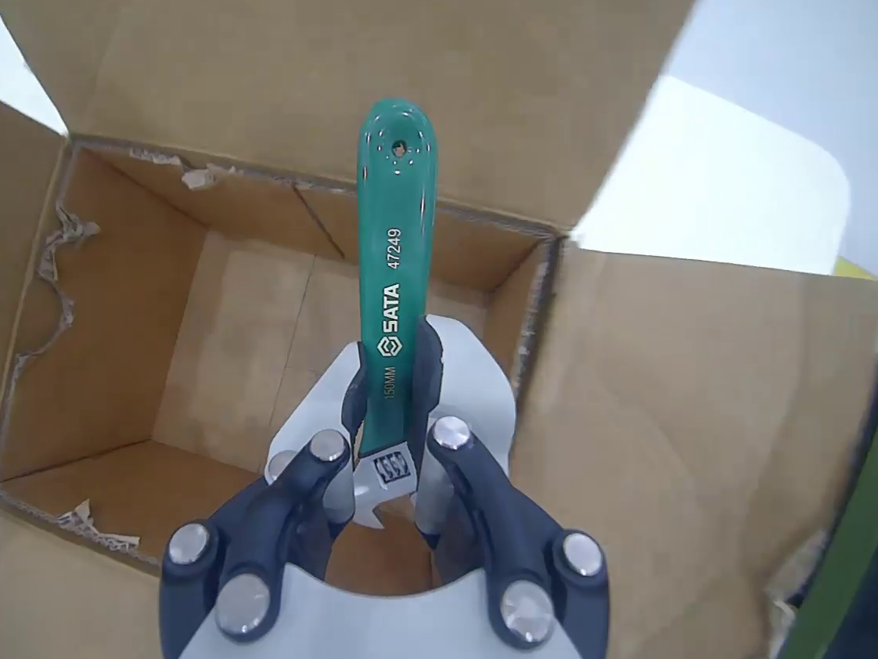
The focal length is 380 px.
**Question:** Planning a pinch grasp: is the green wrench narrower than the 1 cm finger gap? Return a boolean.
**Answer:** False

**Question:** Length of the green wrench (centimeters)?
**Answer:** Approx. 10.5 cm.

